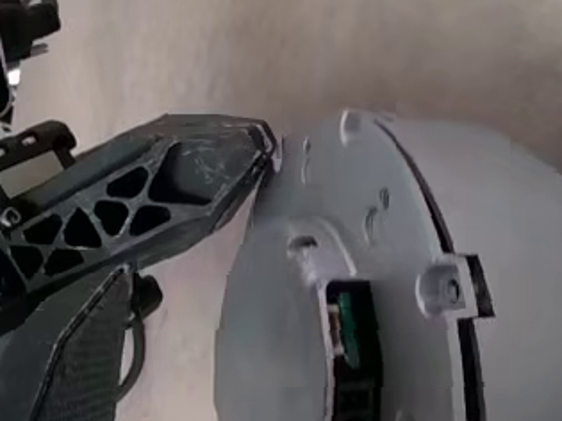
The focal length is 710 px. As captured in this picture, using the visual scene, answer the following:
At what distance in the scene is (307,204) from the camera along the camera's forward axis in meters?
0.110

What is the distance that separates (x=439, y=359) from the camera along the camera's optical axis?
0.254 ft

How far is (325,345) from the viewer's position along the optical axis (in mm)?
89

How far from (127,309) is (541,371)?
0.173 ft

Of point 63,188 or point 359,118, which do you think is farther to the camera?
point 63,188

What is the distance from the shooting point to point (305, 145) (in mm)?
114

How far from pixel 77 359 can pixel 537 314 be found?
0.052 meters

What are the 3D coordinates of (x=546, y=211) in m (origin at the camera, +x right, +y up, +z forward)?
(0.033, 0.000, 0.089)

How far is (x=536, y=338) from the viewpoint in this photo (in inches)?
3.10

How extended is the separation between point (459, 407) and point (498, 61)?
8.2 cm

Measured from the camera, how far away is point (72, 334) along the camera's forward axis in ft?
0.265

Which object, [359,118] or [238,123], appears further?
[238,123]

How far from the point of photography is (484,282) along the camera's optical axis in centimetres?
7.9

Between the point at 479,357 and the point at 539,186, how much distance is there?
0.028 meters

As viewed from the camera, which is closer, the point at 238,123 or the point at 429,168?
the point at 429,168

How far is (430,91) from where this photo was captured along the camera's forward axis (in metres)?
0.154

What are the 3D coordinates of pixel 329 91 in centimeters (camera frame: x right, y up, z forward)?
(1.3, 3.2, 18.7)

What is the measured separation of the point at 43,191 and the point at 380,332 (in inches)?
3.30

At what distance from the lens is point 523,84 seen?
130 millimetres

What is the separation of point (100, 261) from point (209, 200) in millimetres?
26

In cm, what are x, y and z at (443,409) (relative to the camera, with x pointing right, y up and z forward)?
(1.7, -2.1, 7.7)
